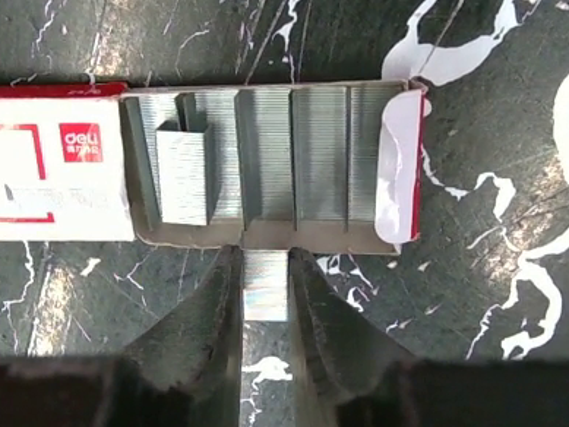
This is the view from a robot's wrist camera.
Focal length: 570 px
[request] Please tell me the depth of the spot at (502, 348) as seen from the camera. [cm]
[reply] about 16.5 centimetres
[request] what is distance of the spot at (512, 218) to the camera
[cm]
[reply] about 14.6 centimetres
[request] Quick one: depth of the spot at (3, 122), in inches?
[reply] about 5.4 inches
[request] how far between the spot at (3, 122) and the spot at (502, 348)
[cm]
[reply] about 14.6 centimetres
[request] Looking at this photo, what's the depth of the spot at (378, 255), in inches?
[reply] about 5.8 inches
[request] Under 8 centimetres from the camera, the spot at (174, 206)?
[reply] no
